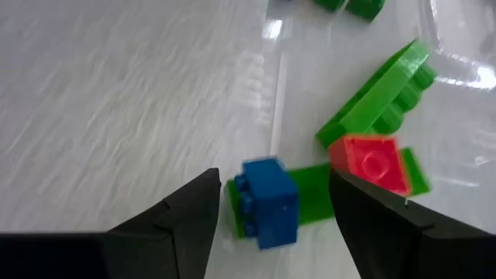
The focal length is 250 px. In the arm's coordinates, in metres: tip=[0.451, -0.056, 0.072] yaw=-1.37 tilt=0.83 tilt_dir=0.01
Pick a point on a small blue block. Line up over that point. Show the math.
Small blue block: pixel (267, 203)
Spot straight below the gripper: (268, 184)
Error right in the image ≈ -0.001 m
Error up in the image ≈ -0.008 m
Image right, in the arm's axes = (cos(yaw), sin(yaw)) = (cos(-1.37), sin(-1.37)) = (0.199, -0.980)
Image up, in the arm's axes = (-sin(yaw), cos(yaw)) = (0.980, 0.199)
Move = error right · image right + error up · image up = -0.001 · (0.199, -0.980) + (-0.008) · (0.980, 0.199) = (-0.008, -0.001) m
Goal = tip + move = (0.451, -0.056) + (-0.008, -0.001) = (0.443, -0.057) m
Distance to move = √((-0.008)² + (-0.001)²) = 0.008 m
Lined up to begin with (within 0.02 m)? 0.008 < 0.02, so yes
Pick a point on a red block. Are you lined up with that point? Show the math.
Red block: pixel (372, 161)
Spot straight below the gripper: (268, 184)
Error right in the image ≈ 0.059 m
Error up in the image ≈ 0.016 m
Image right, in the arm's axes = (cos(yaw), sin(yaw)) = (cos(-1.37), sin(-1.37)) = (0.199, -0.980)
Image up, in the arm's axes = (-sin(yaw), cos(yaw)) = (0.980, 0.199)
Move = error right · image right + error up · image up = 0.059 · (0.199, -0.980) + 0.016 · (0.980, 0.199) = (0.027, -0.055) m
Goal = tip + move = (0.451, -0.056) + (0.027, -0.055) = (0.478, -0.111) m
Distance to move = √(0.027² + (-0.055)²) = 0.061 m
Lined up (within 0.02 m)? 0.061 ≥ 0.02, so no
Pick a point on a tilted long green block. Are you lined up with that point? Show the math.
Tilted long green block: pixel (380, 97)
Spot straight below the gripper: (268, 184)
Error right in the image ≈ 0.098 m
Error up in the image ≈ 0.080 m
Image right, in the arm's axes = (cos(yaw), sin(yaw)) = (cos(-1.37), sin(-1.37)) = (0.199, -0.980)
Image up, in the arm's axes = (-sin(yaw), cos(yaw)) = (0.980, 0.199)
Move = error right · image right + error up · image up = 0.098 · (0.199, -0.980) + 0.080 · (0.980, 0.199) = (0.098, -0.080) m
Goal = tip + move = (0.451, -0.056) + (0.098, -0.080) = (0.549, -0.136) m
Distance to move = √(0.098² + (-0.080)²) = 0.127 m
Lined up (within 0.02 m)? 0.127 ≥ 0.02, so no
